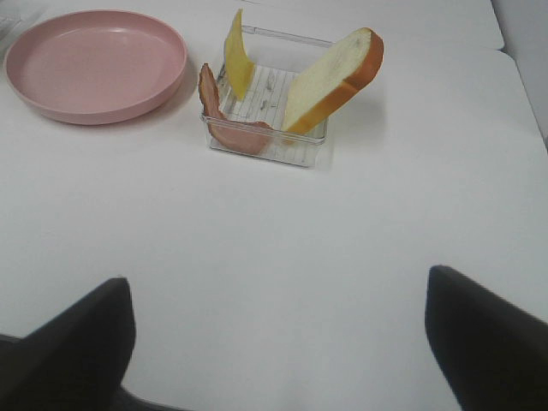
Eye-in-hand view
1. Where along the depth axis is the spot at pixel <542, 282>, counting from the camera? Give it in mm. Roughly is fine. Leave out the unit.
409
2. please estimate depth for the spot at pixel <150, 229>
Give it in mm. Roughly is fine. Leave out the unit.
403
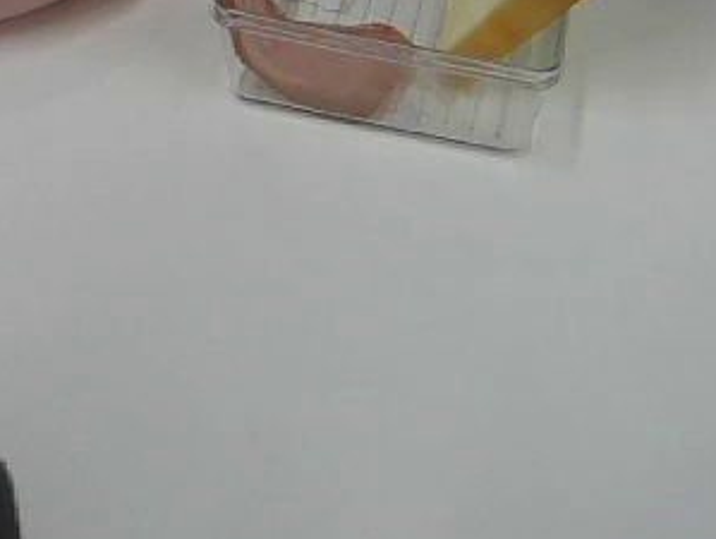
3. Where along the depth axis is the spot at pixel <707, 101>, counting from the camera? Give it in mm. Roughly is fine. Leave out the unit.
493
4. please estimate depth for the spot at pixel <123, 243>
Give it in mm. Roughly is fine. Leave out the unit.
432
